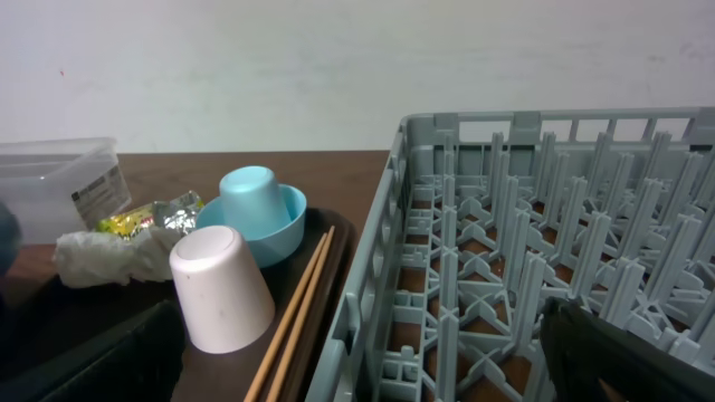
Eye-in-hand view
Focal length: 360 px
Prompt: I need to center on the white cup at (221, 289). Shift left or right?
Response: left

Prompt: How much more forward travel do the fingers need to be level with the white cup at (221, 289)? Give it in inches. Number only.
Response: 5.5

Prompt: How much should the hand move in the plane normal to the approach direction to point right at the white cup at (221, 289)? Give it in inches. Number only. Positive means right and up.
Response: (-3.9, -3.9)

